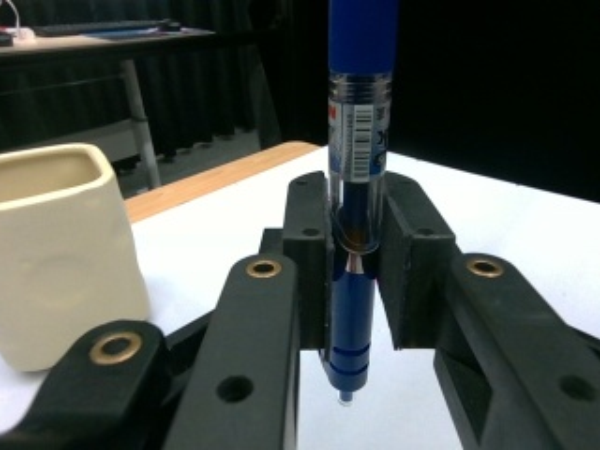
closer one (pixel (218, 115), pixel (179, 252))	Pixel (179, 252)
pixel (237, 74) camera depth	246 cm
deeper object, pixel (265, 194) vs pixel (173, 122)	Pixel (173, 122)
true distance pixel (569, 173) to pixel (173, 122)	193 cm
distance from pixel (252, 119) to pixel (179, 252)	242 cm
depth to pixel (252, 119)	266 cm
